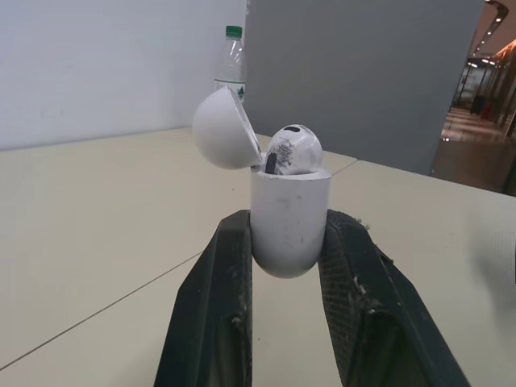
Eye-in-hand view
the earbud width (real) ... 1.3 cm
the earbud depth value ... 7.5 cm
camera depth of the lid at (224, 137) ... 7.3 cm
